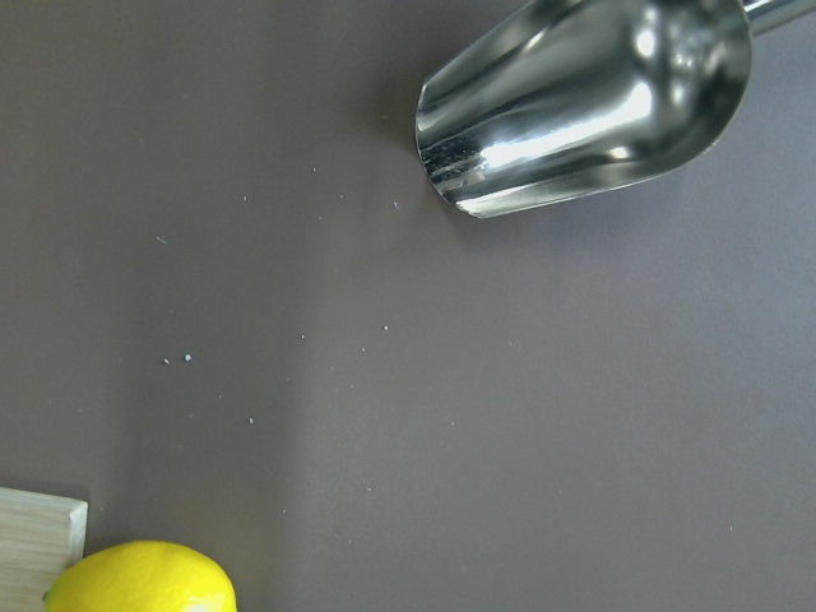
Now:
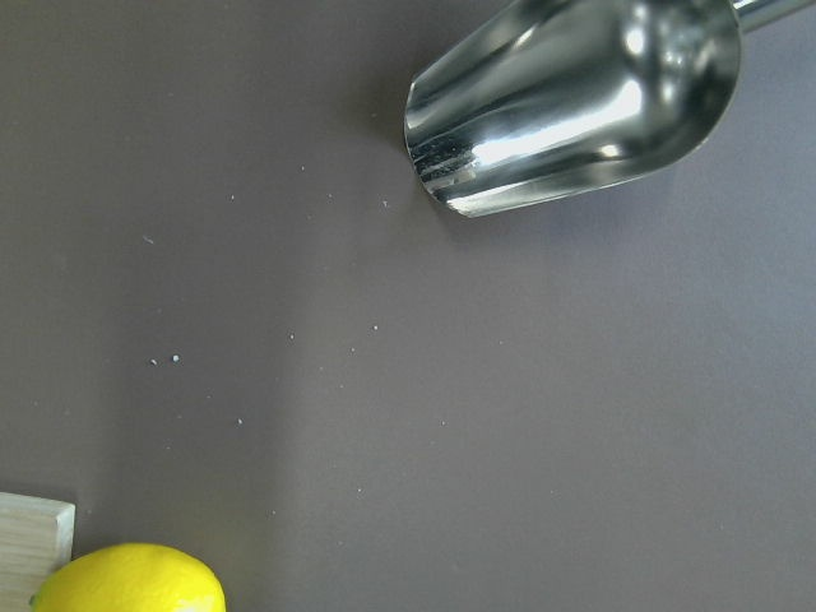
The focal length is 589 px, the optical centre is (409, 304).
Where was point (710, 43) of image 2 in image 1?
[720, 46]
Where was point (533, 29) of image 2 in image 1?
[543, 32]
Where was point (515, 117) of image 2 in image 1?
[525, 120]
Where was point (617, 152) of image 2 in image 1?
[627, 154]
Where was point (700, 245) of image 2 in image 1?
[710, 247]
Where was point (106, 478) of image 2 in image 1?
[118, 476]
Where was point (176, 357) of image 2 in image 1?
[188, 357]
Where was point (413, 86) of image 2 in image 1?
[424, 88]
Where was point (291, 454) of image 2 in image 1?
[301, 453]
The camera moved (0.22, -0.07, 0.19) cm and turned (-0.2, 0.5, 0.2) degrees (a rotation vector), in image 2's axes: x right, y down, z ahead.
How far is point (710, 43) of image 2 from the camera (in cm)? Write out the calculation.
Match in image 1: (720, 46)
Lens distortion: small
Corrected for the turn = (720, 46) rotated by (0.2, -0.5, -0.2) degrees = (713, 44)
Disparity in x = 713 − 710 = 3 px, too small to triangulate
Depth by eye ≈ 25.8 cm
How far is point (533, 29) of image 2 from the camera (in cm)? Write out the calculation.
Match in image 1: (543, 32)
Lens distortion: small
Corrected for the turn = (543, 32) rotated by (0.2, -0.5, -0.2) degrees = (537, 30)
Disparity in x = 537 − 533 = 4 px, too small to triangulate
Depth by eye ≈ 26.5 cm
